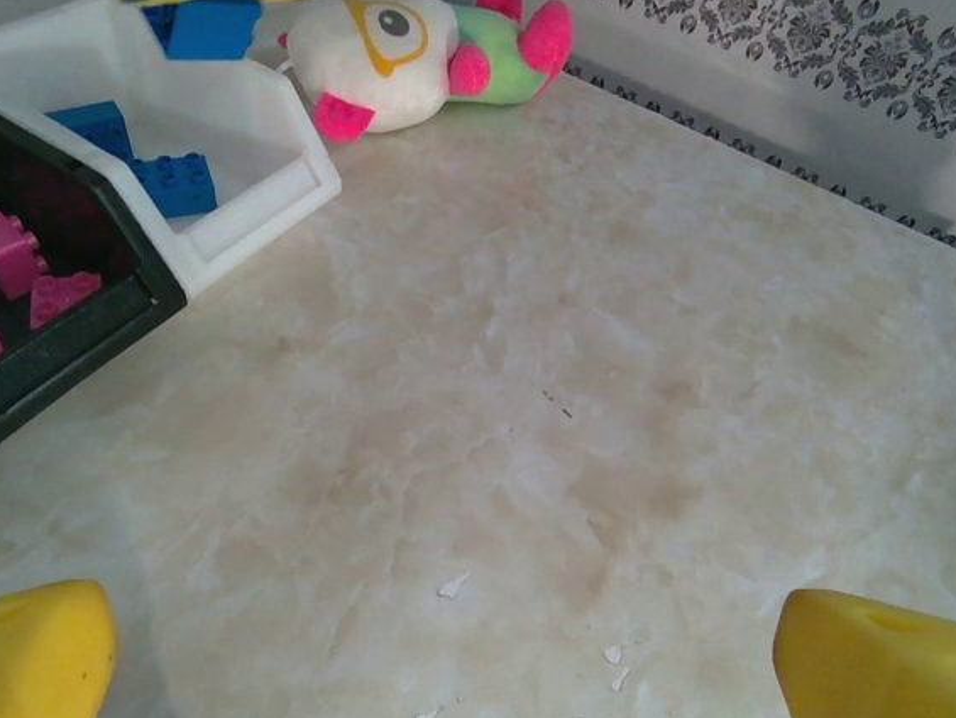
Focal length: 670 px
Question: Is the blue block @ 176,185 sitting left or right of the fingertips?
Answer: Left.

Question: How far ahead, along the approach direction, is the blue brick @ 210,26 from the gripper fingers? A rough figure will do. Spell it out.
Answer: Twenty-seven centimetres.

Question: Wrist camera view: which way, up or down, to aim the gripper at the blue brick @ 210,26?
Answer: Up.

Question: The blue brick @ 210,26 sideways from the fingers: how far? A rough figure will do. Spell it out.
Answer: Left: eleven centimetres.

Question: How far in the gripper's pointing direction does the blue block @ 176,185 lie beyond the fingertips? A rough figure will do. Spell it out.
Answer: Thirty-two centimetres.

